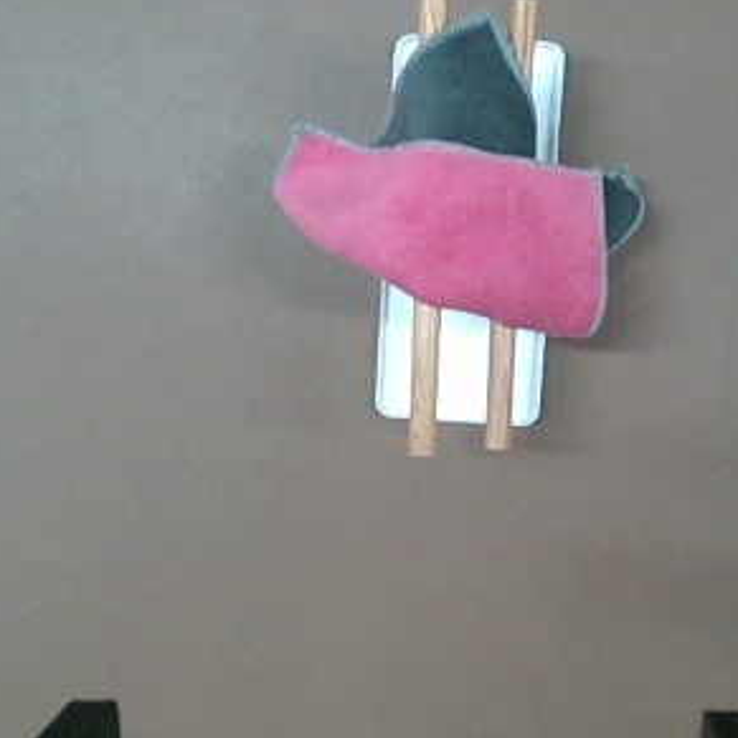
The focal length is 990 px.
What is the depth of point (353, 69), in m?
0.623
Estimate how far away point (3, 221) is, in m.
0.641
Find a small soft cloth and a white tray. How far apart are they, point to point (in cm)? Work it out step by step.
Small soft cloth: pixel (498, 237), depth ≈ 50.2 cm
White tray: pixel (462, 366), depth ≈ 63.5 cm
Offset in the image plane ≈ 6.6 cm
Depth offset = 63.5 - 50.2 = 13.3 cm
Straight-line distance = √(offset in the image plane² + depth offset²) = √(6.6² + 13.3²) = 14.8 cm
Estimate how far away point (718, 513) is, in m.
0.649
